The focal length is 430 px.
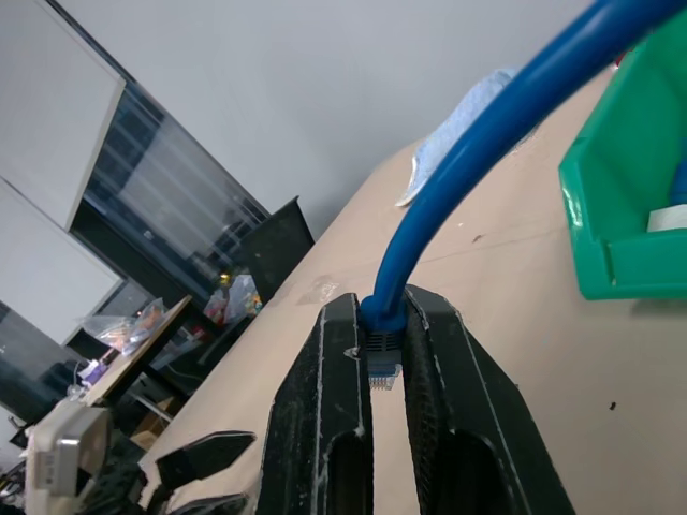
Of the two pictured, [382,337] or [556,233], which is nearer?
[382,337]

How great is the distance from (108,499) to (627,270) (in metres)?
0.31

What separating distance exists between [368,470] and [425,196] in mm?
41

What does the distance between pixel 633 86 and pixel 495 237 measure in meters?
0.15

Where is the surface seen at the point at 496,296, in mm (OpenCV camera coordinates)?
(109, 27, 291)

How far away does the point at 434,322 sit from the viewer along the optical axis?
7.7 centimetres

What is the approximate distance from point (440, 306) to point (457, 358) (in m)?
0.02

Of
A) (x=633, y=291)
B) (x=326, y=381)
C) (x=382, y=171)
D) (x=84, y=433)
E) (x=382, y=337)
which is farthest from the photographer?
(x=382, y=171)

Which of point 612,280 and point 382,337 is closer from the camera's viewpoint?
point 382,337

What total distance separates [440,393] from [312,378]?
0.02 m

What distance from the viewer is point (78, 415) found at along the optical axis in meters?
0.26

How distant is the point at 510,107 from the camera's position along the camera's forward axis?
5.5cm

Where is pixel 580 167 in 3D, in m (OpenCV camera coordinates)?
(0.111, -0.041, 0.193)

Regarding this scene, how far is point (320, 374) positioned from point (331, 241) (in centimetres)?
63.6

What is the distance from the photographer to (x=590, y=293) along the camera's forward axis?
0.20 meters

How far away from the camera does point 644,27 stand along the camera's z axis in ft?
0.15

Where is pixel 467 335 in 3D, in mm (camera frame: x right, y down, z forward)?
(23, 14, 74)

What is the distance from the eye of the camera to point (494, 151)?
0.190ft

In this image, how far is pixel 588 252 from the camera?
0.19 m

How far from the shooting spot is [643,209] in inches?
8.10

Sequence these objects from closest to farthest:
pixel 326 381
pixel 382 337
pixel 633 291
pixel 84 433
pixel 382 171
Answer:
pixel 326 381 < pixel 382 337 < pixel 633 291 < pixel 84 433 < pixel 382 171

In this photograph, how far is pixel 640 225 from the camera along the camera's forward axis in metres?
0.20

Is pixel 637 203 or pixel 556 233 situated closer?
pixel 637 203
